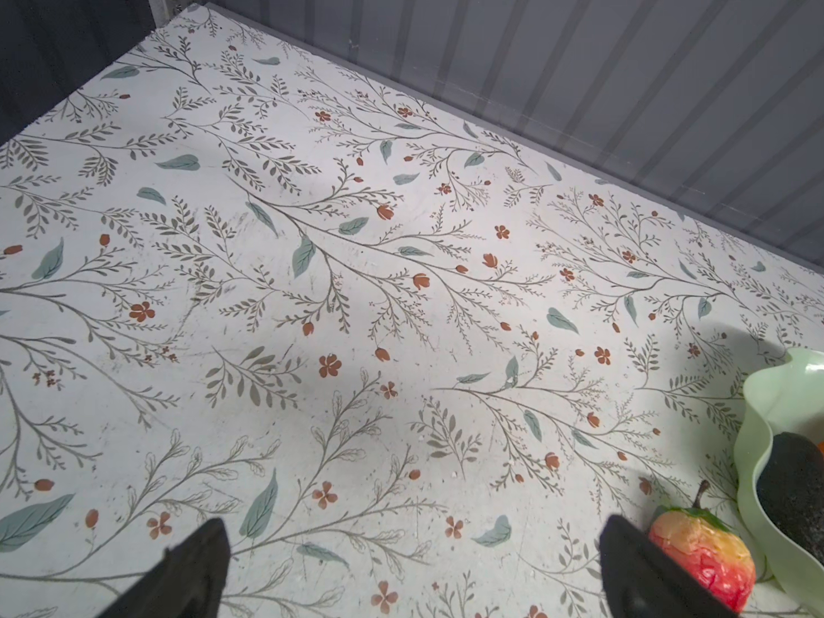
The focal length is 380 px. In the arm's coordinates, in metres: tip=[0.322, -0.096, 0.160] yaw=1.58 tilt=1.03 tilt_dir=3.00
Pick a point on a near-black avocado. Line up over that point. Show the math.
Near-black avocado: at (801, 498)
Going straight down, the gripper lands at: (348, 556)
Gap right in the image ~ 0.305 m
Gap up in the image ~ 0.029 m
Image right, in the arm's axes = (cos(yaw), sin(yaw)) = (cos(1.58), sin(1.58)) = (-0.009, 1.000)
Image up, in the arm's axes = (-sin(yaw), cos(yaw)) = (-1.000, -0.009)
Move = gap right * image right + gap up * image up = 0.305 * (-0.009, 1.000) + 0.029 * (-1.000, -0.009) = (-0.032, 0.305) m
Target = tip + move = (0.322, -0.096) + (-0.032, 0.305) = (0.290, 0.209) m
Distance to move = sqrt((-0.032)**2 + 0.305**2) = 0.307 m
Lined up before the move (within 0.02 m)? 0.307 >= 0.02, so no
